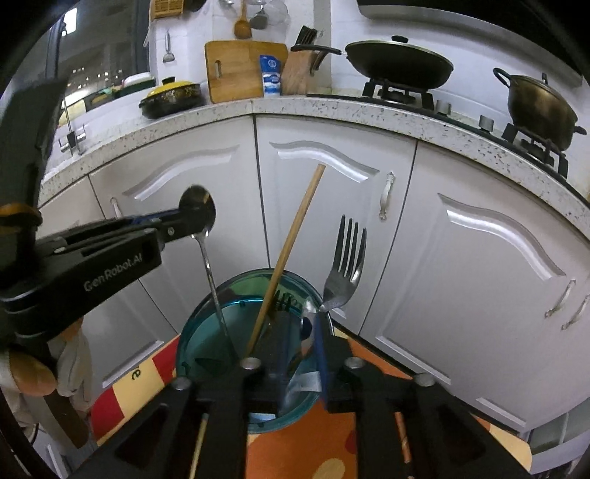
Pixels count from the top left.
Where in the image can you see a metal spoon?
x=201, y=214

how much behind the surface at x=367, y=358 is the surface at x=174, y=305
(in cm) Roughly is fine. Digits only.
40

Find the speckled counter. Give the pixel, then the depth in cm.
x=332, y=111, 37 centimetres

